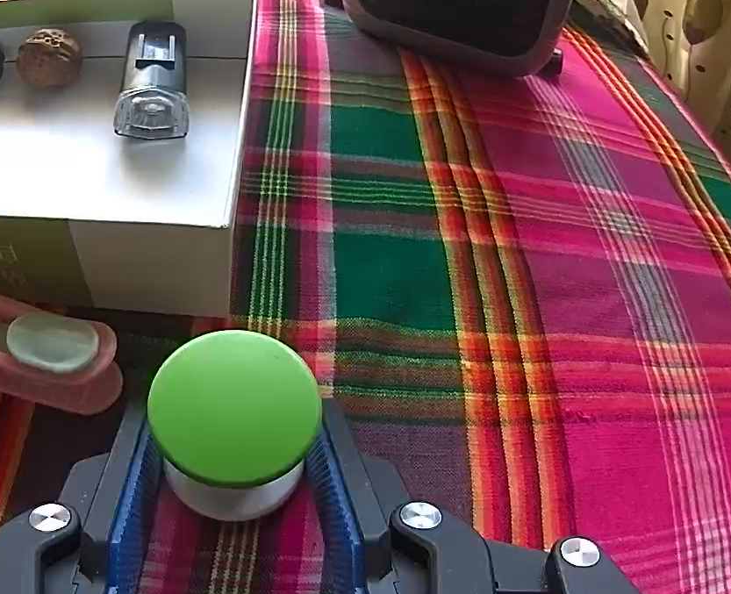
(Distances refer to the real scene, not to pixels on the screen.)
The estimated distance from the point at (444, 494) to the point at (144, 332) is 8.9 centimeters.
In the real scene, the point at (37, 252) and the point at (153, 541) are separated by 7.5 centimeters, point to point.
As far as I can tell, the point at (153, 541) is 10.5 centimeters from the camera.
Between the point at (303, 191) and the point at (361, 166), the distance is 2.7 centimeters.
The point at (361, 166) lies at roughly 19.4 centimeters from the camera.
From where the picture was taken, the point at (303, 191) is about 18.0 centimeters away.
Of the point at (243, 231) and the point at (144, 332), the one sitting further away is the point at (243, 231).
